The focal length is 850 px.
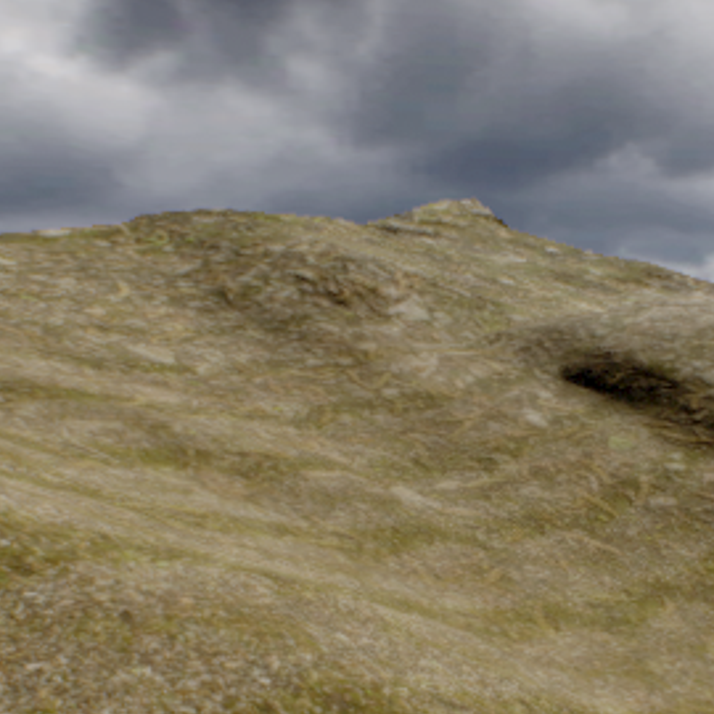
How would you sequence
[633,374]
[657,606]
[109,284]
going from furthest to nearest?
1. [109,284]
2. [633,374]
3. [657,606]

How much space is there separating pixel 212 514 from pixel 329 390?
9.78 m

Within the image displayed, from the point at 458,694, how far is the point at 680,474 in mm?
13153

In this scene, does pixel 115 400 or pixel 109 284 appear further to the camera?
pixel 109 284

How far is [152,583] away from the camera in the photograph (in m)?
7.82

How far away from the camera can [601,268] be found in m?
49.5

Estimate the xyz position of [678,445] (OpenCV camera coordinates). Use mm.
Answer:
(8164, 2191, 20500)

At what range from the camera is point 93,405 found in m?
16.9

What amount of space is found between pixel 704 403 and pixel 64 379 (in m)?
15.5

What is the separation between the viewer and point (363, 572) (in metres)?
12.3

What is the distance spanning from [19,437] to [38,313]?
1029 cm

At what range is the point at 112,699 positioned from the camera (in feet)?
20.7

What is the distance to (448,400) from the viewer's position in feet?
74.9

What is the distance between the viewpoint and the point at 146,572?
8063 mm

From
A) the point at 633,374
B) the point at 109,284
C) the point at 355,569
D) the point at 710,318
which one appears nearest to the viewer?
the point at 355,569

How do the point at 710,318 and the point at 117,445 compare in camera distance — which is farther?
the point at 710,318

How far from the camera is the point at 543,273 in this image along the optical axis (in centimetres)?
4532

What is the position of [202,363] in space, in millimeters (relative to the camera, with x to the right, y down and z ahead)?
(-3754, 354, 22960)

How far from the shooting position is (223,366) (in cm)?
2300

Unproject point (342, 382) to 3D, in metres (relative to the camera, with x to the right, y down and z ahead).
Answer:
(-0.27, 0.78, 23.18)

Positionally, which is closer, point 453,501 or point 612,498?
point 453,501

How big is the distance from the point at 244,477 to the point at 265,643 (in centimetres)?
835

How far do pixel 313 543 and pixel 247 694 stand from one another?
6.60 m
